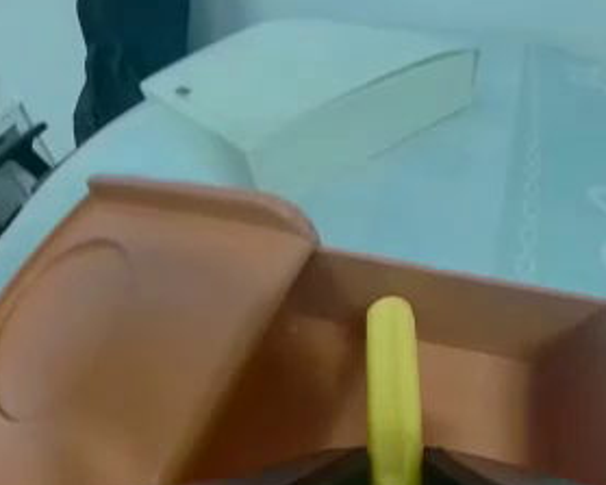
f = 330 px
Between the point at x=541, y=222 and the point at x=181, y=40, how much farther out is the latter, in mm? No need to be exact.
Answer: 543 mm
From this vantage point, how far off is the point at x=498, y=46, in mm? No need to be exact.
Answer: 491 mm
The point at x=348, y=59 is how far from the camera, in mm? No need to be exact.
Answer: 281 mm
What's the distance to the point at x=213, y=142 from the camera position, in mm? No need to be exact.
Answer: 255 mm
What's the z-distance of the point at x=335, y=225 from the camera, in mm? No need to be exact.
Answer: 226 mm
